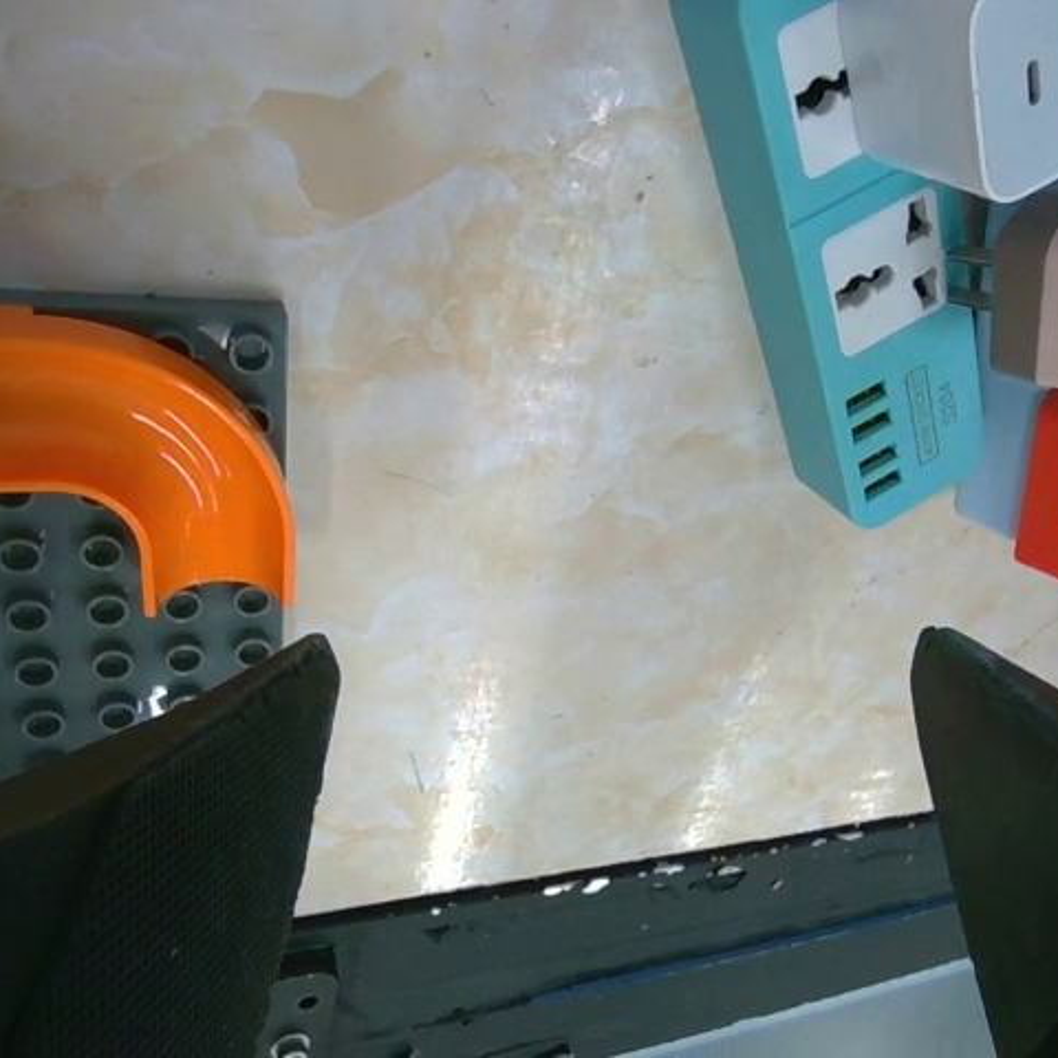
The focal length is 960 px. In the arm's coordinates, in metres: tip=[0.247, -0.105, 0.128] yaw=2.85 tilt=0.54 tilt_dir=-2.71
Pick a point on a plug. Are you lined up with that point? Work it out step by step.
Plug: pixel (968, 67)
Going straight down, the gripper lands at: (442, 395)
Error right in the image ≈ 0.086 m
Error up in the image ≈ 0.079 m
Image right, in the arm's axes = (cos(yaw), sin(yaw)) = (cos(2.85), sin(2.85)) = (-0.958, 0.287)
Image up, in the arm's axes = (-sin(yaw), cos(yaw)) = (-0.287, -0.958)
Move = error right × image right + error up × image up = 0.086 × (-0.958, 0.287) + 0.079 × (-0.287, -0.958) = (-0.105, -0.051) m
Target = tip + move = (0.247, -0.105) + (-0.105, -0.051) = (0.142, -0.156) m
Distance to move = √((-0.105)² + (-0.051)²) = 0.117 m
Lined up (within 0.02 m)? 0.117 ≥ 0.02, so no
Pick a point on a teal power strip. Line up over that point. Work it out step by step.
Teal power strip: pixel (845, 225)
Going straight down, the gripper lands at: (442, 395)
Error right in the image ≈ 0.093 m
Error up in the image ≈ 0.041 m
Image right, in the arm's axes = (cos(yaw), sin(yaw)) = (cos(2.85), sin(2.85)) = (-0.958, 0.287)
Image up, in the arm's axes = (-sin(yaw), cos(yaw)) = (-0.287, -0.958)
Move = error right × image right + error up × image up = 0.093 × (-0.958, 0.287) + 0.041 × (-0.287, -0.958) = (-0.101, -0.013) m
Target = tip + move = (0.247, -0.105) + (-0.101, -0.013) = (0.146, -0.118) m
Distance to move = √((-0.101)² + (-0.013)²) = 0.102 m
Lined up before the move (within 0.02 m)? 0.102 ≥ 0.02, so no
